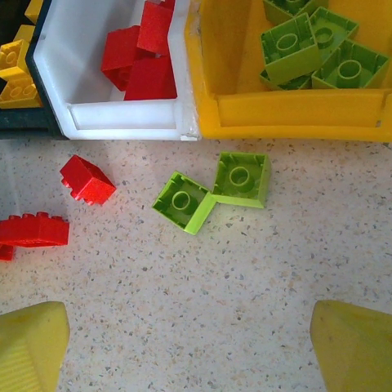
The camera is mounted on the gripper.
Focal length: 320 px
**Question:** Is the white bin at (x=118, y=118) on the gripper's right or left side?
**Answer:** left

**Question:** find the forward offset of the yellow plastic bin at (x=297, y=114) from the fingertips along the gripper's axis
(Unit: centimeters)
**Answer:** 12cm

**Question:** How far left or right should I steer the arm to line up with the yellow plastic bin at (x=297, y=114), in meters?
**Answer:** right: 0.06m

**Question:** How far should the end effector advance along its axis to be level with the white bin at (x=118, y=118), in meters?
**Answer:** 0.17m

